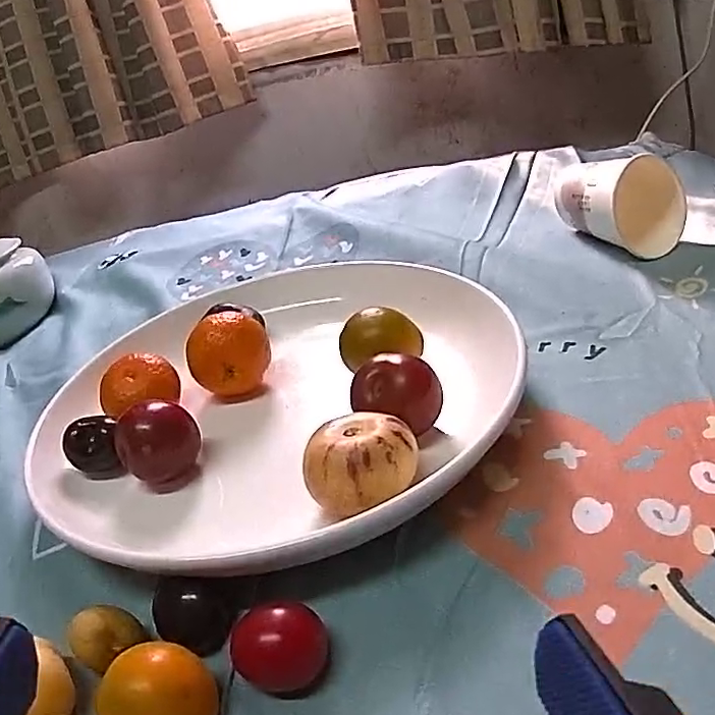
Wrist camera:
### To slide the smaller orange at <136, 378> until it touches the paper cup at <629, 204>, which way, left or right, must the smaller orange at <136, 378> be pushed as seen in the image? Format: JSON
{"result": "right"}

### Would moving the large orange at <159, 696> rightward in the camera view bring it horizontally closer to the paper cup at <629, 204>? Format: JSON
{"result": "yes"}

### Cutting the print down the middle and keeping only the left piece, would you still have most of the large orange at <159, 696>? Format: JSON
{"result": "yes"}

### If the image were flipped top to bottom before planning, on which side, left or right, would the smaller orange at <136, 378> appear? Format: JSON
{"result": "left"}

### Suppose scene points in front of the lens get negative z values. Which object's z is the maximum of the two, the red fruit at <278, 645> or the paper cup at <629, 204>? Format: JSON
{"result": "the red fruit"}

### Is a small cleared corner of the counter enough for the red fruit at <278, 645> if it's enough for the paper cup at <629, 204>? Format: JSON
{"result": "yes"}

